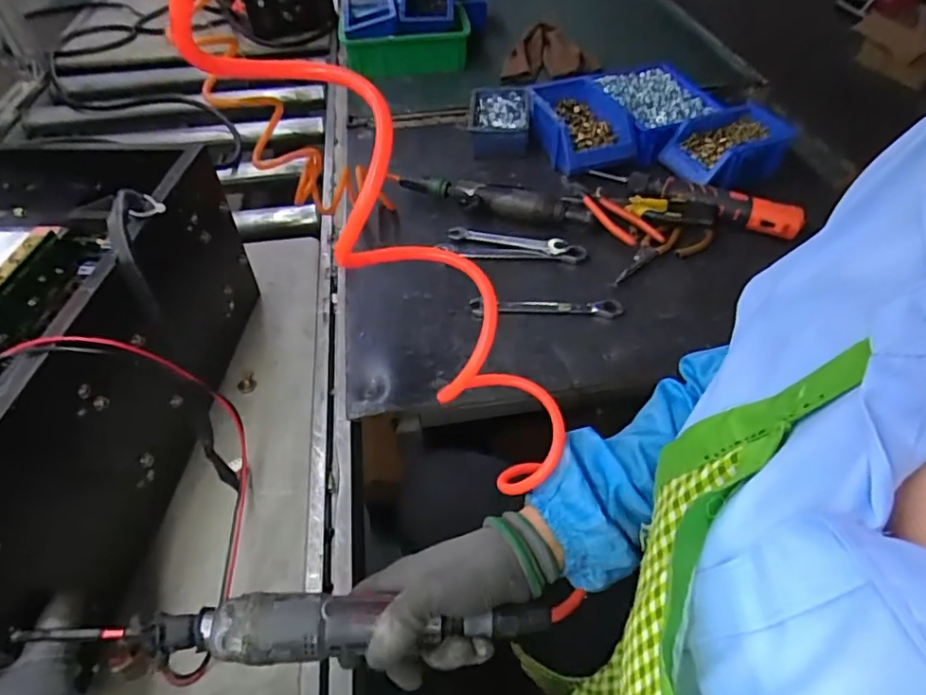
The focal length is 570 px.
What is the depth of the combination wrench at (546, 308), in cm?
66.7
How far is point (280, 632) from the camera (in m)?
0.35
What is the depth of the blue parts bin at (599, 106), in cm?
88.1
